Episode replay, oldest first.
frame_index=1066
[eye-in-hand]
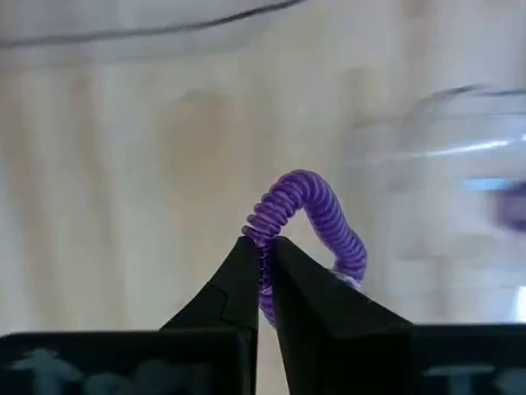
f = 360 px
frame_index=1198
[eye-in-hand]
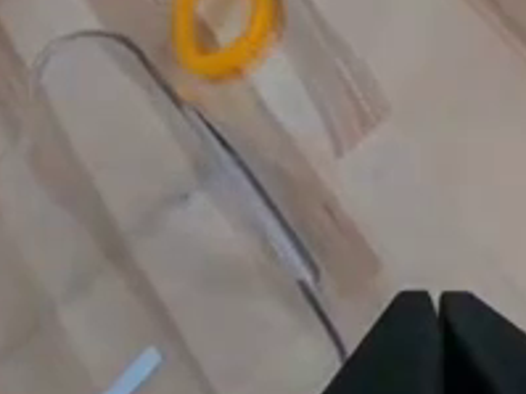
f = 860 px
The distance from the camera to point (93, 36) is 0.435 m.
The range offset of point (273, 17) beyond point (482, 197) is 0.064 m.
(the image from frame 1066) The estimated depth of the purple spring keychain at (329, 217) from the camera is 0.118 m.
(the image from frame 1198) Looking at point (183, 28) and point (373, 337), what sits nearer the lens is point (373, 337).
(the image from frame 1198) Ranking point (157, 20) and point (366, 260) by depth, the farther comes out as point (157, 20).
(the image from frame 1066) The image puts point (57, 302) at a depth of 0.256 m.
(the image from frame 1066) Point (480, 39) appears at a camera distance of 0.284 m.
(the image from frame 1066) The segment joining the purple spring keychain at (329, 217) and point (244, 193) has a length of 0.156 m.
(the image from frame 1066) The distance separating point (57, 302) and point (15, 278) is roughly 0.034 m.
